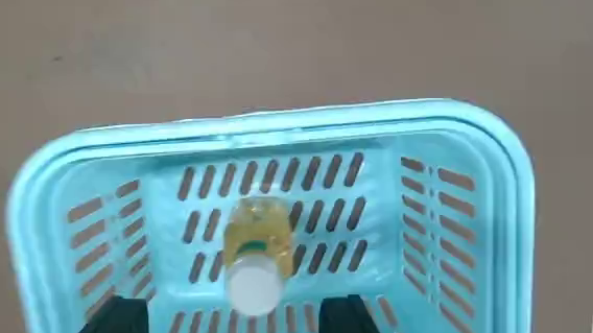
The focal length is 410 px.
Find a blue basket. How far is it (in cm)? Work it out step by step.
Position in the image: (270, 127)
Opposite edges: (20, 293), (534, 246)
Span in the image = √((534 - 20)² + (293 - 246)²) = 516 px
Real span ≈ 32.4 cm
Depth = focal length · real span / span in the image = 410 · 32.4 / 516 = 25.7 cm
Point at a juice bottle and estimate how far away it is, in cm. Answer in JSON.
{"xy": [257, 256], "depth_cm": 28.8}
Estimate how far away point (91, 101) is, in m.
0.41
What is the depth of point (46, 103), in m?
0.41
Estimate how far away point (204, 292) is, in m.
0.45
